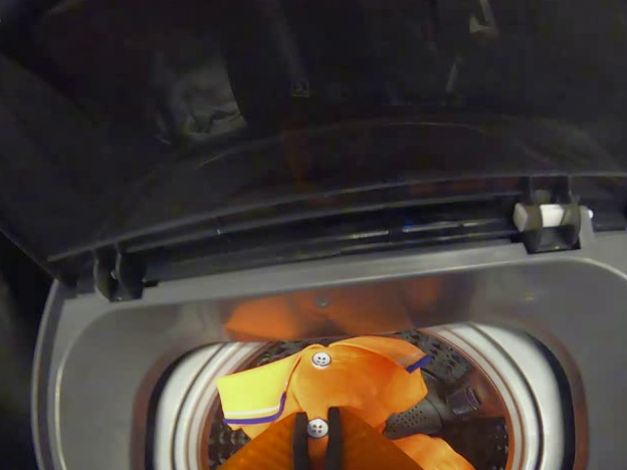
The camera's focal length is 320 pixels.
point [276, 463] depth from viewpoint: 86 mm
point [264, 443] to point [283, 467] straight line: 20 mm
Euclidean point [276, 463]–point [371, 449]: 36 mm
range to point [264, 443]: 101 mm
point [371, 449] depth from viewpoint: 93 mm
point [283, 467] depth from viewpoint: 84 mm
